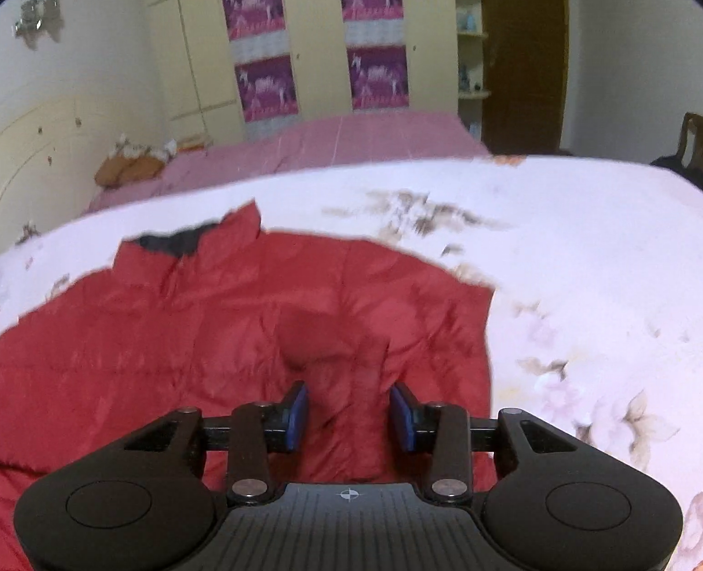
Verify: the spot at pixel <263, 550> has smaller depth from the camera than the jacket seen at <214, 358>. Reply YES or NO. YES
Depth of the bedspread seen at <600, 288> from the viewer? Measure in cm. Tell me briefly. From the lens, the bedspread seen at <600, 288> is about 24.5 cm away.
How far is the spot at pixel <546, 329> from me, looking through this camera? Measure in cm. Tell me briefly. From where the picture was taken, the spot at pixel <546, 329> is about 21.9 cm away.
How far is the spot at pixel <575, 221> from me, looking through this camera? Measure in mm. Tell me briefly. The distance from the camera to the spot at pixel <575, 221> is 330 mm.
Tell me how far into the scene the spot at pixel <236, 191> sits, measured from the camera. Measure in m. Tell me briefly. The z-distance from the camera to the spot at pixel <236, 191> is 0.477 m.
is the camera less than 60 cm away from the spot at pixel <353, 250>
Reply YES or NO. YES
